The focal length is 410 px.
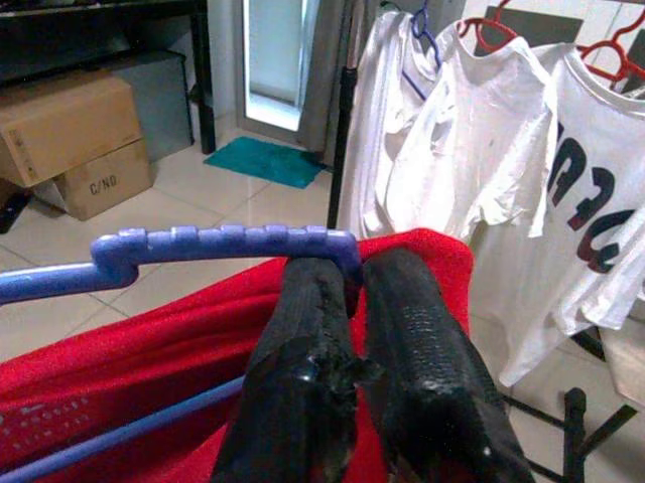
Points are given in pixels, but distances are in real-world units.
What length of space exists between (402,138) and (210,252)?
2.077 feet

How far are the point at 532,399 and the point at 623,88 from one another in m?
0.76

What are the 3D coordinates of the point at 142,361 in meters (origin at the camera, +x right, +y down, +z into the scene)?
(-0.058, 0.040, 0.130)

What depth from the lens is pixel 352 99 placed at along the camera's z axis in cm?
73.0

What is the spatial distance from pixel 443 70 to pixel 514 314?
44.1 centimetres

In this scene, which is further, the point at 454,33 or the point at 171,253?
the point at 454,33

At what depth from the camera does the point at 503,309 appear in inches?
29.83

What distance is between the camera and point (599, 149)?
57.1cm

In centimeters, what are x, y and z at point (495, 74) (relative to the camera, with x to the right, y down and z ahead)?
(24.4, -23.0, 57.7)

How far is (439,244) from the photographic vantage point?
0.10 meters

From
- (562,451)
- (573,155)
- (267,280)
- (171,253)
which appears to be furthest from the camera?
(562,451)

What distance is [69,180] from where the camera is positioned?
1.31 meters

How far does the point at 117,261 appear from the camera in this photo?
0.08m

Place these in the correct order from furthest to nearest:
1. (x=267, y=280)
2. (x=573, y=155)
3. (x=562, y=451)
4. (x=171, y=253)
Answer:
(x=562, y=451) → (x=573, y=155) → (x=267, y=280) → (x=171, y=253)

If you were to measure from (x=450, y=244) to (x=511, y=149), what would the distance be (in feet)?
1.72

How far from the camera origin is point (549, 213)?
0.64m

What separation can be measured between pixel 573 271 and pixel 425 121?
0.32 m

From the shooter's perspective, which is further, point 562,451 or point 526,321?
point 562,451

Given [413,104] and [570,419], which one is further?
[570,419]

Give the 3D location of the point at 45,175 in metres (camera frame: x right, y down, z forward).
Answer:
(-0.852, -0.188, 1.244)

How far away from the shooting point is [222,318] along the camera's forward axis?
129 mm

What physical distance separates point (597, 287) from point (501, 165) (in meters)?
0.23

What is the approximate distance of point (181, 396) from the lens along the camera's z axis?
13.7 cm
